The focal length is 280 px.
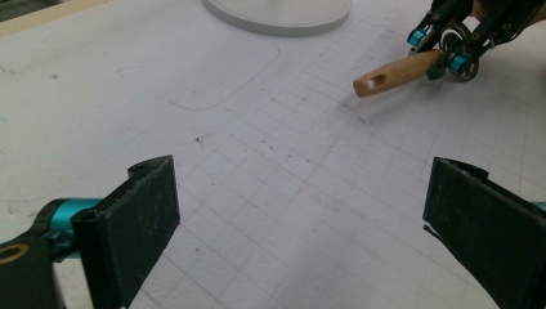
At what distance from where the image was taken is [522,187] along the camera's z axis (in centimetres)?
22.4

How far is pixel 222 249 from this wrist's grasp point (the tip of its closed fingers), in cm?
8.8

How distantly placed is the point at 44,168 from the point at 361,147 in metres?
0.238

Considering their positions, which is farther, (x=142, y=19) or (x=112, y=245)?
(x=142, y=19)

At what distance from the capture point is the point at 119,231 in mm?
62

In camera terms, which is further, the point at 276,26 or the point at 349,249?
the point at 276,26

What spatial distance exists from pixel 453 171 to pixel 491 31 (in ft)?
0.835

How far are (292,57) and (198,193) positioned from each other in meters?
0.190

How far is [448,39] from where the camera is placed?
28.2 cm

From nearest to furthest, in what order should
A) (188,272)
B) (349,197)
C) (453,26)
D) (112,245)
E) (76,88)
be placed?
1. (112,245)
2. (188,272)
3. (349,197)
4. (76,88)
5. (453,26)

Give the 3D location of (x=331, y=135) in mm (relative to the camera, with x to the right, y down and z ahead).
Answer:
(51, -15, 239)

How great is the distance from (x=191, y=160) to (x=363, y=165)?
134 millimetres

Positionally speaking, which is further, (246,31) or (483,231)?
(246,31)

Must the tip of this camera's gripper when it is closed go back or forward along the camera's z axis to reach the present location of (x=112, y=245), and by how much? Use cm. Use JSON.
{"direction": "back", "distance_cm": 5.2}

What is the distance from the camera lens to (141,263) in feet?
0.236

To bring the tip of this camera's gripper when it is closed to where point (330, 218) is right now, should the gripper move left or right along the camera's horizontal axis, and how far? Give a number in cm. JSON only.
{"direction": "right", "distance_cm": 2.9}

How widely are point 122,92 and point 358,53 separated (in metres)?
0.254

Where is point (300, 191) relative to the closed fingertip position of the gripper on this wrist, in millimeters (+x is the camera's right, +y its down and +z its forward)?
(10, 21, 89)

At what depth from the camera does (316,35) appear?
0.341m

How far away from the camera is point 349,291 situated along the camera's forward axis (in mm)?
162

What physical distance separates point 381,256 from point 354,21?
1.038ft

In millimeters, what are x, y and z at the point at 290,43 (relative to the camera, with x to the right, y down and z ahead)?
(22, -128, 325)

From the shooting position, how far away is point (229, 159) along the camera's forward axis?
214 millimetres

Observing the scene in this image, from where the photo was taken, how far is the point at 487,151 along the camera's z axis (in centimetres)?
24.6

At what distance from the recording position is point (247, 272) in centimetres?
16.4

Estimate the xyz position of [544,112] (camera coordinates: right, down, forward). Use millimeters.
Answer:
(286, -42, 291)

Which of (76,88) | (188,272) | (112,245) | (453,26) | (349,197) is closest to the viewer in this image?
(112,245)
